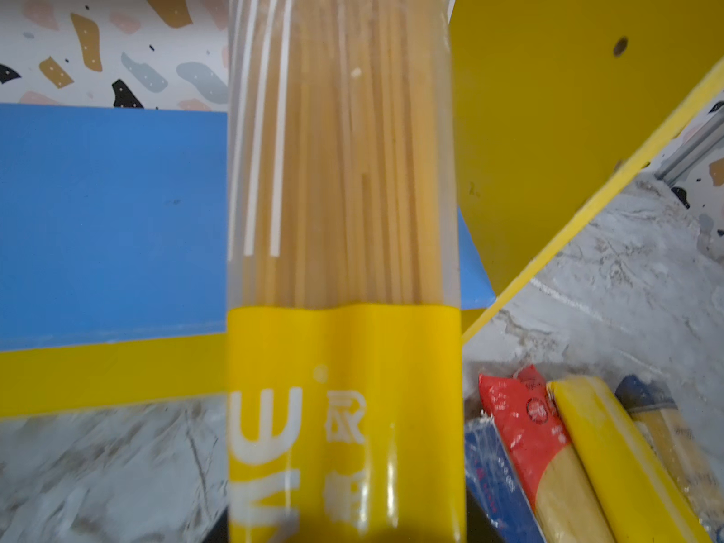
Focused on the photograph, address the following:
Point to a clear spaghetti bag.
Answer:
(343,367)

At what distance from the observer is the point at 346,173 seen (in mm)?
77

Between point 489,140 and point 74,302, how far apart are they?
272mm

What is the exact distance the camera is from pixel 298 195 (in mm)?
73

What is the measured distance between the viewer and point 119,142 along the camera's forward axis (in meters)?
0.24

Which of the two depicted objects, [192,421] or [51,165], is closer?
[51,165]

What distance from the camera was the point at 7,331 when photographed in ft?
0.53

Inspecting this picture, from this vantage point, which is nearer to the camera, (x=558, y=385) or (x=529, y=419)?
(x=529, y=419)

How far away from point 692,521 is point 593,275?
267mm

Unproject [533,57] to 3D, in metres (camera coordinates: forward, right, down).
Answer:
(0.170, 0.092, -0.108)

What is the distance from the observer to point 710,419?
0.34 metres

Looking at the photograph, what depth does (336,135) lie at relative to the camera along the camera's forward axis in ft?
0.26

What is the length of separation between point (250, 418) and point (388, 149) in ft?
0.22

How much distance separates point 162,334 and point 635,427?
16.32 inches

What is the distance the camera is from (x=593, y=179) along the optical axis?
137 mm

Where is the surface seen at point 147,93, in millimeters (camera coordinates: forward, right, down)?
(374, -260, -200)

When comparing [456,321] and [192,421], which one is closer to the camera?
[456,321]

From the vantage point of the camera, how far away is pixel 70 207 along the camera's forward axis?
0.20 meters
